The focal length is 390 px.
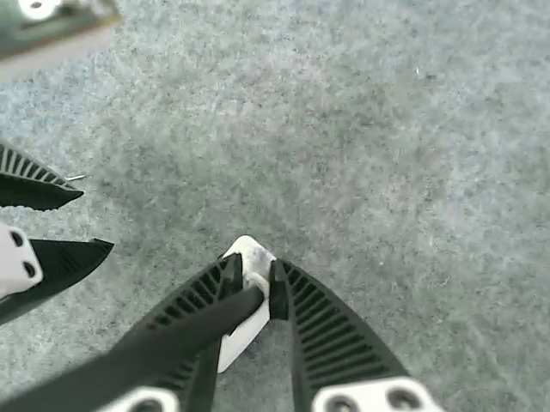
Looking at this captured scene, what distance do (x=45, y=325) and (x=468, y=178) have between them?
0.20 metres

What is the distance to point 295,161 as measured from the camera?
0.18 meters

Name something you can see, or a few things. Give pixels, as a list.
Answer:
- white plug (234, 336)

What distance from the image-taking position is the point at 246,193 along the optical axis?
0.18m

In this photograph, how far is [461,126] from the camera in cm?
18.0

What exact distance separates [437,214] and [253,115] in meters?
0.10

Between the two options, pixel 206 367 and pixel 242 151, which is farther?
pixel 242 151

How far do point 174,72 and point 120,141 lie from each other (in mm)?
45

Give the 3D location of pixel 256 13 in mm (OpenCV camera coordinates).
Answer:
(-14, -102, 205)

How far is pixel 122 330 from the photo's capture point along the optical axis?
173 mm

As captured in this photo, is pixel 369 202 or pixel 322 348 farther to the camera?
pixel 369 202

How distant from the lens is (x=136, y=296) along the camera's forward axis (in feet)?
0.58

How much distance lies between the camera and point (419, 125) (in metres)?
0.18

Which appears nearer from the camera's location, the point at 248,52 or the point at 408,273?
the point at 408,273

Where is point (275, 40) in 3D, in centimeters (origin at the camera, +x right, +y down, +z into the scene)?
(-0.4, -8.5, 20.0)

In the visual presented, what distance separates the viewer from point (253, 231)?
0.582 ft

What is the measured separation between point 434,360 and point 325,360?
0.09 meters

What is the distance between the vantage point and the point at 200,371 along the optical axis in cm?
8.5
